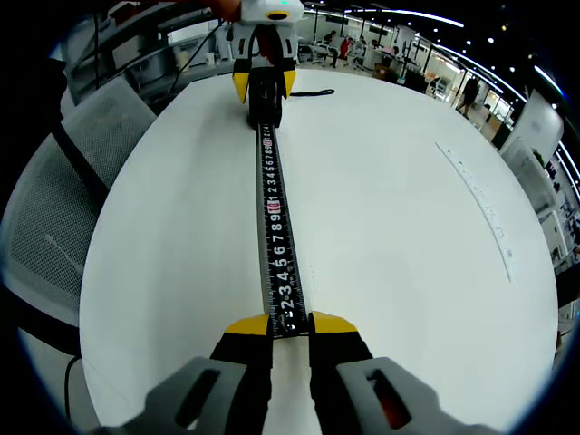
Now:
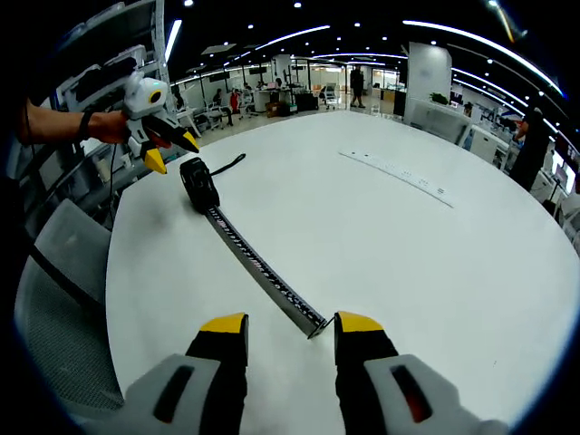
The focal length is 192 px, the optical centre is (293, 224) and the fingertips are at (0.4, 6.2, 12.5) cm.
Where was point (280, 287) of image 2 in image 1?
[283, 252]
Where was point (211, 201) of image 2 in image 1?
[271, 119]
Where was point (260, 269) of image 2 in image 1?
[274, 216]
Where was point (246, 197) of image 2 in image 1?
[311, 130]
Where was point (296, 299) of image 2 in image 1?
[293, 278]
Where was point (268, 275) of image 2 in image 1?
[279, 229]
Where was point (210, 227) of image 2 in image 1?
[252, 145]
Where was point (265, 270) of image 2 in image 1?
[281, 219]
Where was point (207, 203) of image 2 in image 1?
[264, 119]
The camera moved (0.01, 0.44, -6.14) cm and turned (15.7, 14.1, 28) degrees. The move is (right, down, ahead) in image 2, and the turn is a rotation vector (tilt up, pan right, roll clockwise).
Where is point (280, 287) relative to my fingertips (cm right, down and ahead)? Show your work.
Same point in image 1: (283, 252)
Lens distortion: small
Corrected for the turn = (283, 252) rotated by (-15.7, -14.1, -28) degrees = (263, 324)
Shift in y = 324 − 287 = 37 px
Pixels from centre = 324 − 224 = 100 px
Depth = (focal length × move down − pixels from centre × move ahead) ÷ shift = (192 × 0.44 − 100 × (-6.14)) ÷ 37 = (84.48 − (-614)) ÷ 37 = 698.48 ÷ 37 = 18.9 cm
Right of the camera ≈ -1.3 cm
Down from the camera ≈ 6.5 cm
Offset = (right, down, depth) − fingertips = (-1.3, 6.5, 18.9) − (0.4, 6.2, 12.5) = (-1.7, 0.3, 6.4) cm
Would closing now pinch that exact spot? no
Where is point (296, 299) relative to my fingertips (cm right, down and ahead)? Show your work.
Same point in image 1: (293, 278)
Lens distortion: small
Corrected for the turn = (293, 278) rotated by (-15.7, -14.1, -28) degrees = (287, 345)
Shift in y = 345 − 299 = 46 px
Pixels from centre = 345 − 224 = 121 px
Depth = (focal length × move down − pixels from centre × move ahead) ÷ shift = (192 × 0.44 − 121 × (-6.14)) ÷ 46 = (84.48 − (-742.94)) ÷ 46 = 827.42 ÷ 46 = 18.0 cm
Right of the camera ≈ 0.3 cm
Down from the camera ≈ 7.4 cm
Offset = (right, down, depth) − fingertips = (0.3, 7.4, 18.0) − (0.4, 6.2, 12.5) = (-0.1, 1.2, 5.5) cm
Would closing now pinch that exact spot? no
